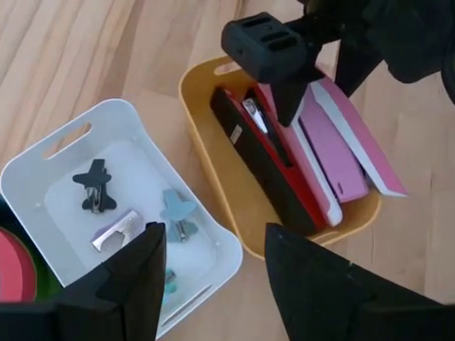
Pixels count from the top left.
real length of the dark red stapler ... 176 millimetres.
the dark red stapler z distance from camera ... 329 millimetres.
